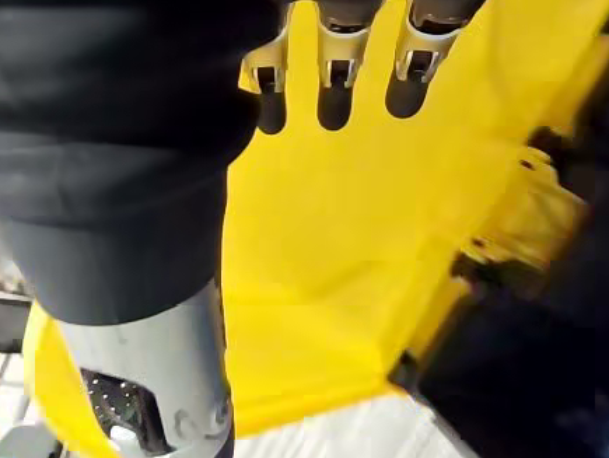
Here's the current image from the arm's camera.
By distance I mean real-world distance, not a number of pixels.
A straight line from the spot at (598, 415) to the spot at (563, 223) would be 17.5cm long.
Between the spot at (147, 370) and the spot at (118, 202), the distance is 2.7cm.
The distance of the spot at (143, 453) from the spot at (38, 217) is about 5.0cm.
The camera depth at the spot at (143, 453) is 7.6cm.
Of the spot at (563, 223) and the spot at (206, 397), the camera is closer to the spot at (206, 397).
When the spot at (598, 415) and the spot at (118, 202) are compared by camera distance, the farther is the spot at (598, 415).
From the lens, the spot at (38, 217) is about 4.8cm away.
